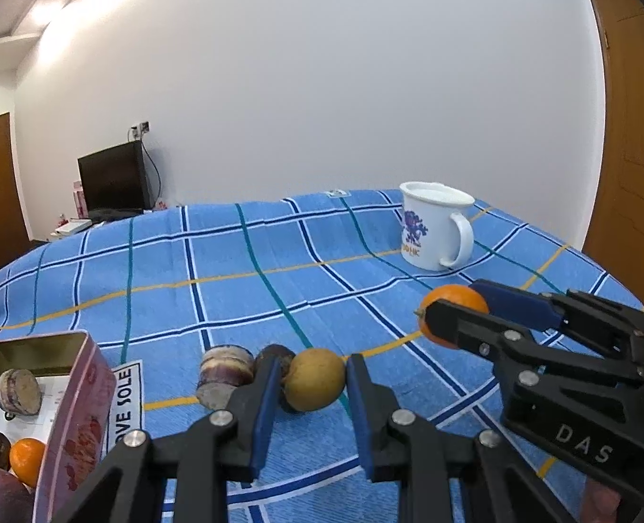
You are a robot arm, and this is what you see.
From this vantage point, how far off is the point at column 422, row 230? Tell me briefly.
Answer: 331mm from the camera.
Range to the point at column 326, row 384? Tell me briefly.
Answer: That's 108mm.
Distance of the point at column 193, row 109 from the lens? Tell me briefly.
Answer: I'd say 1295mm.
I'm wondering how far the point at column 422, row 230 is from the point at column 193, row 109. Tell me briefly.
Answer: Around 1482mm, point to point.
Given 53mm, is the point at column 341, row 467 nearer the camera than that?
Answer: no
